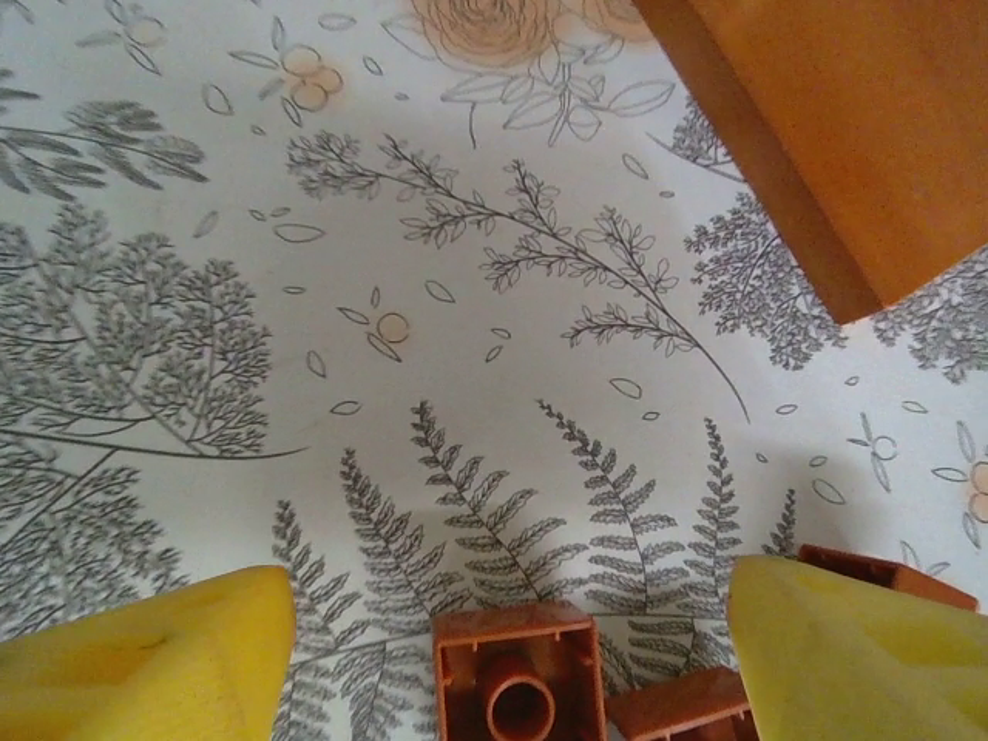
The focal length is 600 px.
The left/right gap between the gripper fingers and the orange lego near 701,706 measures 40 mm right.
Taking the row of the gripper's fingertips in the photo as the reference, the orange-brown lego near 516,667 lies below it.
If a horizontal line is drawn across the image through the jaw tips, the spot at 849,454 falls above it.
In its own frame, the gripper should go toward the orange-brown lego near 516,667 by 1 mm right and 31 mm down.
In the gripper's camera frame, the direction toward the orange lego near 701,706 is down.
